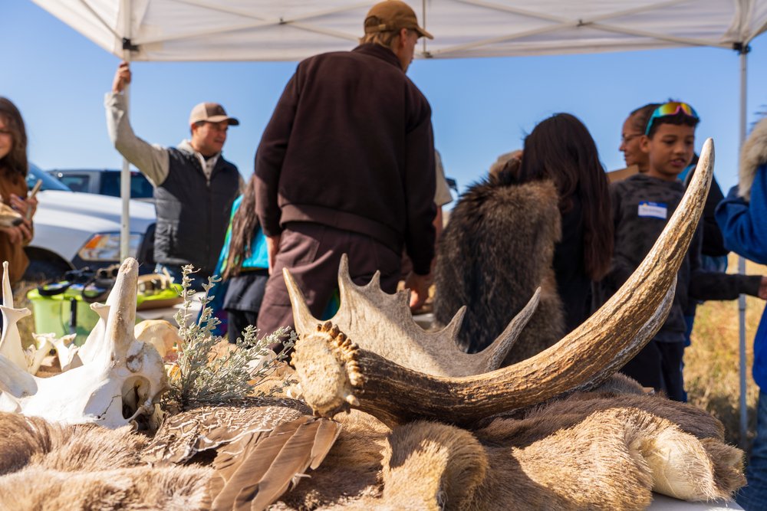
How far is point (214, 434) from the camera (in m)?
0.83
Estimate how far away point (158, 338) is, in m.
1.28
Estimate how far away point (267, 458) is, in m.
0.76
